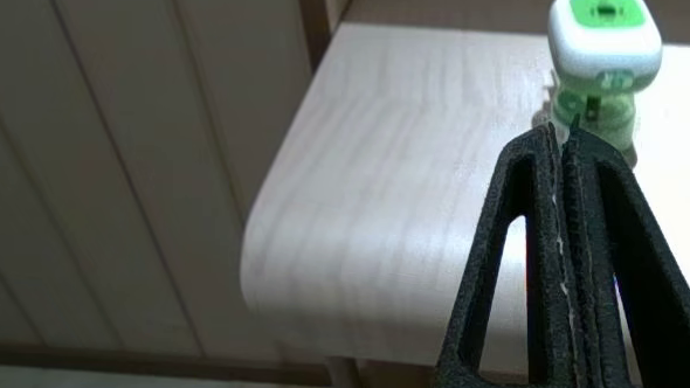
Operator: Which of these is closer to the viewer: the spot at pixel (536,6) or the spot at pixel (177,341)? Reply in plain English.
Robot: For the spot at pixel (536,6) versus the spot at pixel (177,341), closer to the camera is the spot at pixel (536,6).
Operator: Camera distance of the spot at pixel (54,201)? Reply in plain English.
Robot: Seen from the camera, the spot at pixel (54,201) lies at a depth of 37.2 inches.
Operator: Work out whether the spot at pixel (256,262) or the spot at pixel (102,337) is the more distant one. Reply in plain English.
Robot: Between the spot at pixel (256,262) and the spot at pixel (102,337), the greater distance from the camera belongs to the spot at pixel (102,337).
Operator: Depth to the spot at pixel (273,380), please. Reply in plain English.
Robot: The spot at pixel (273,380) has a depth from the camera of 44.7 inches.
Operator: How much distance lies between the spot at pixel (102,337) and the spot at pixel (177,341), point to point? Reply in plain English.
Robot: Straight-line distance, the spot at pixel (102,337) to the spot at pixel (177,341): 4.4 inches.
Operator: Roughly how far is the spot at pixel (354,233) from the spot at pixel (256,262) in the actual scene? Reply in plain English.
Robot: The spot at pixel (354,233) and the spot at pixel (256,262) are 1.9 inches apart.
